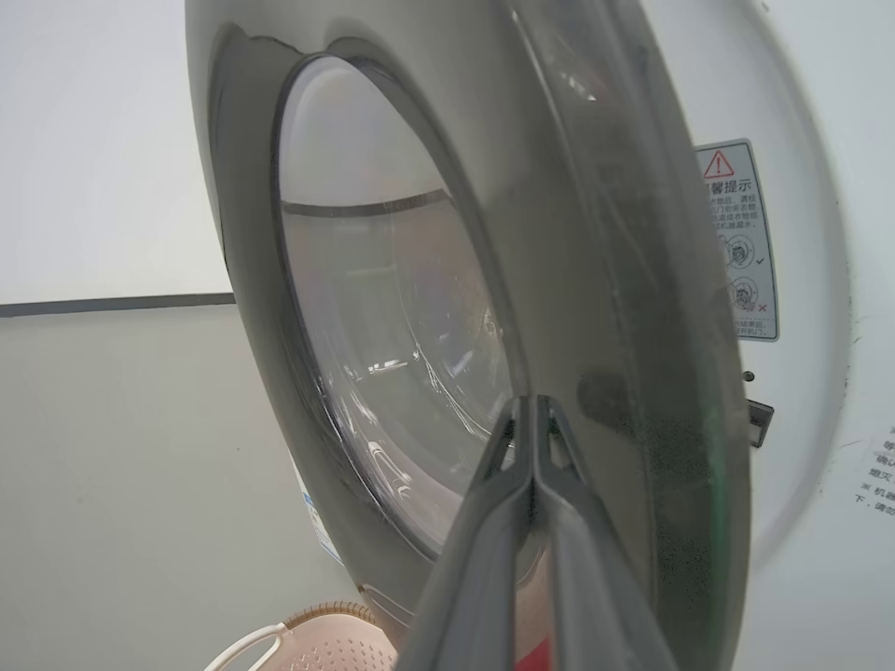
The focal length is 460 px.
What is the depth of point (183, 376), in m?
1.085
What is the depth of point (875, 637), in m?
0.178
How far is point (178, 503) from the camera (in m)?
0.741
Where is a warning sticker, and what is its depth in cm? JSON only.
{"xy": [725, 159], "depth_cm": 17.1}
